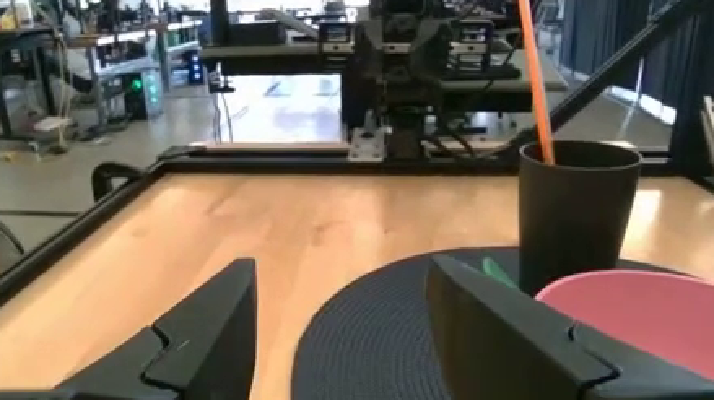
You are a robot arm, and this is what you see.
The cup is positioned to the gripper's right.
